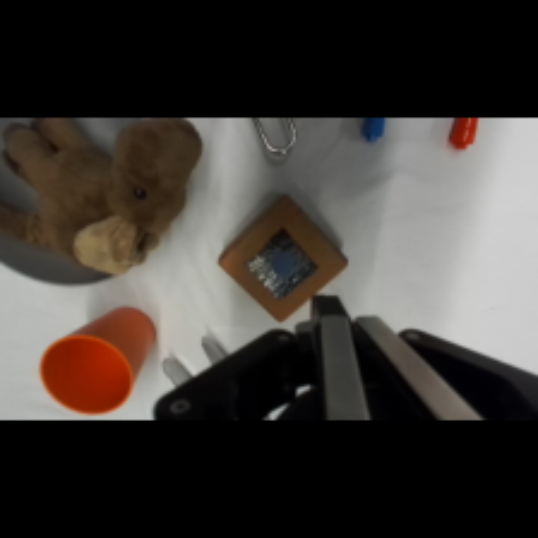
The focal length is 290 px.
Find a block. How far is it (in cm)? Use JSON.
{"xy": [284, 258], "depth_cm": 26.9}
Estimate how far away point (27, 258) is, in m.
0.252
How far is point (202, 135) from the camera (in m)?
0.274
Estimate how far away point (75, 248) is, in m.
0.195
